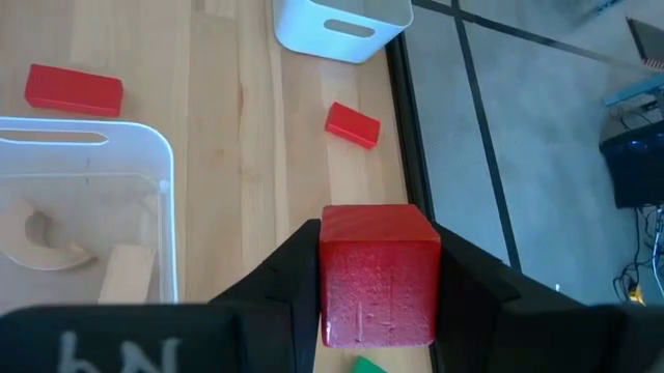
How far should the jaws open to grab the red block? No need to be exact. Write numbers in words. Three centimetres
